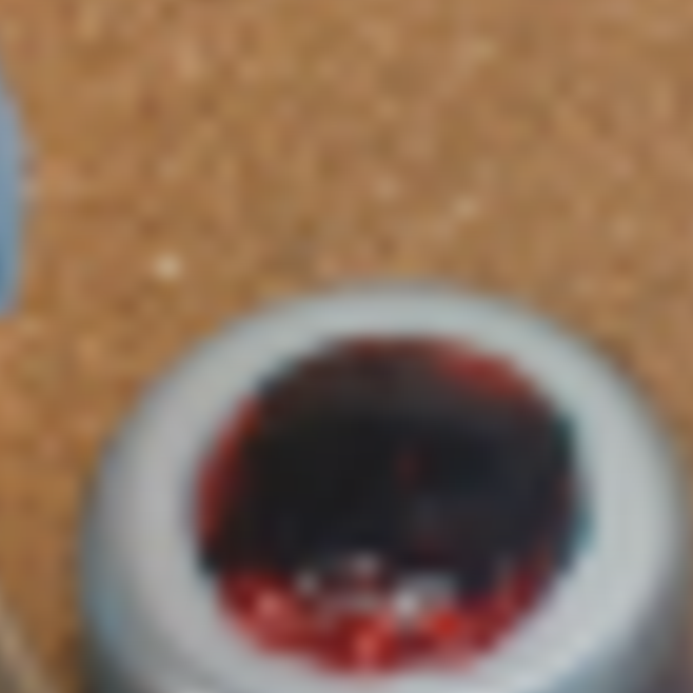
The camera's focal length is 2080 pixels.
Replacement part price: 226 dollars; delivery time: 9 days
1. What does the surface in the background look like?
Speckled brown, like cork
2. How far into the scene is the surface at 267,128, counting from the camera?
Maybe 321 millimetres.
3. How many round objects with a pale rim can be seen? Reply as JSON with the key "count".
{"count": 1}
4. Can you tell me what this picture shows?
A blurry close-up of a rounded, pale grey object with a dark and red circular centre, against a speckled brown surface, with a bit of something blue at the left edge.
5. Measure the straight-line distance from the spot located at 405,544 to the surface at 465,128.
roughly 109 millimetres
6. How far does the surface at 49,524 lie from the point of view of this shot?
277 millimetres or so.
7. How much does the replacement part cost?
The replacement part costs 226 dollars.
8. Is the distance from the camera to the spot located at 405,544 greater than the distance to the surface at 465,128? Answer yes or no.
No.
